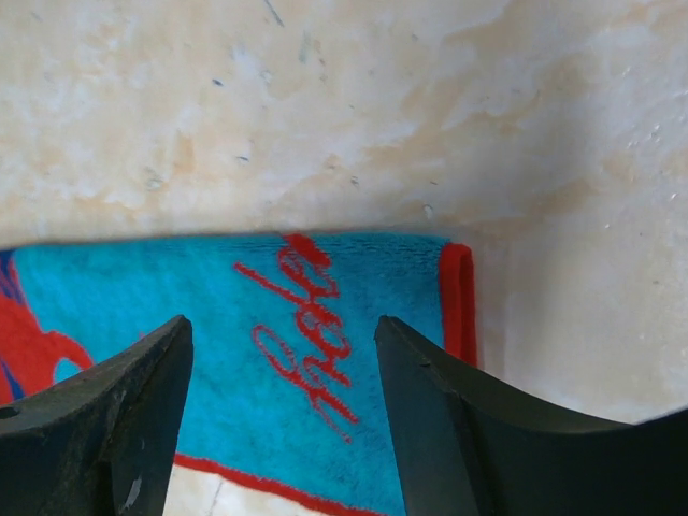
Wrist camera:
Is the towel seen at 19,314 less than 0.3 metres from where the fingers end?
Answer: yep
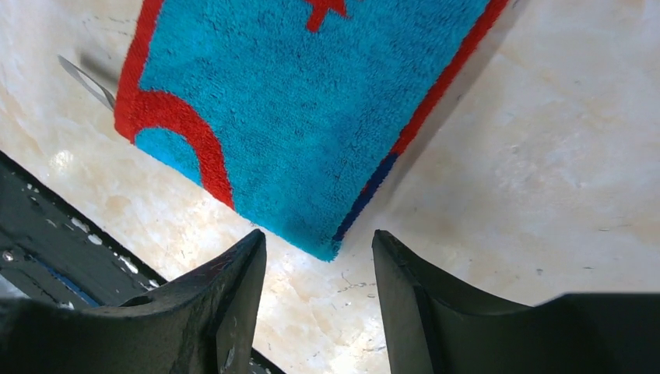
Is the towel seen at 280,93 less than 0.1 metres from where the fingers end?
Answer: yep
